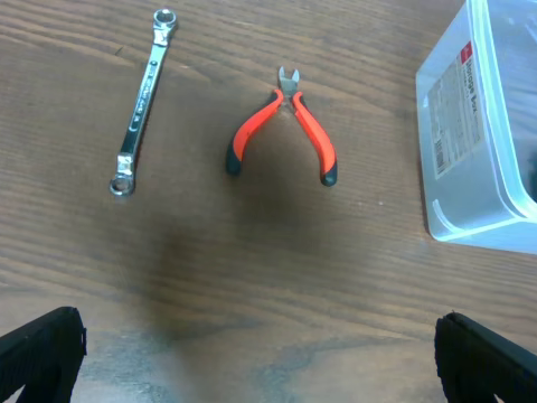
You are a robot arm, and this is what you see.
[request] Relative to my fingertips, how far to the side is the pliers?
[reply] right: 0.022 metres
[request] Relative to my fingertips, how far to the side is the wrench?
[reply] left: 0.078 metres
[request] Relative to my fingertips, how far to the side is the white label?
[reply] right: 0.125 metres
